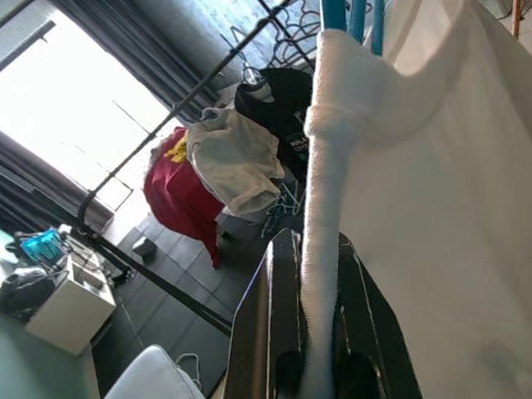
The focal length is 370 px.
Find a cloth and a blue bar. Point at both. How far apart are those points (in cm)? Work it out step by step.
Cloth: at (233, 152), depth ≈ 104.8 cm
Blue bar: at (333, 17), depth ≈ 8.7 cm
Difference across the image ≈ 15.9 cm
Depth difference = 104.8 - 8.7 = 96.1 cm
Distance = sqrt(difference across the image^2 + depth difference^2) = sqrt(15.9^2 + 96.1^2) = 97.4 cm
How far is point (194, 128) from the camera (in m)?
1.023
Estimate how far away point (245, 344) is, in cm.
6.8
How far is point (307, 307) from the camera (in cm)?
7.2
